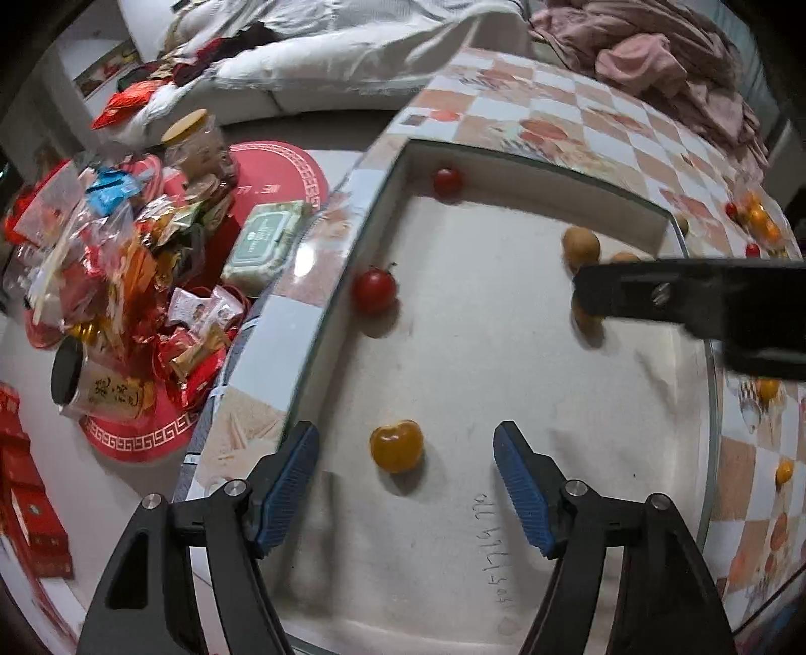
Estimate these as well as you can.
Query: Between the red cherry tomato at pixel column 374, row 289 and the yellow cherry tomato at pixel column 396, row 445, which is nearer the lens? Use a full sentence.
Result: Between the yellow cherry tomato at pixel column 396, row 445 and the red cherry tomato at pixel column 374, row 289, the one more in the foreground is the yellow cherry tomato.
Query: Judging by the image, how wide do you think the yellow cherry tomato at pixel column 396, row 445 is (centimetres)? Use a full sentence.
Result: To fit around the yellow cherry tomato at pixel column 396, row 445, the fingers should spread 2.3 cm.
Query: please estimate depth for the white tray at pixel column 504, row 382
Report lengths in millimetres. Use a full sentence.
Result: The white tray at pixel column 504, row 382 appears at a camera distance of 148 mm.
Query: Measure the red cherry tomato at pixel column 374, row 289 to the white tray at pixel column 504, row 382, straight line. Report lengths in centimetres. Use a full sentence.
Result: Measured in 3D, the distance from the red cherry tomato at pixel column 374, row 289 to the white tray at pixel column 504, row 382 is 7.9 cm.
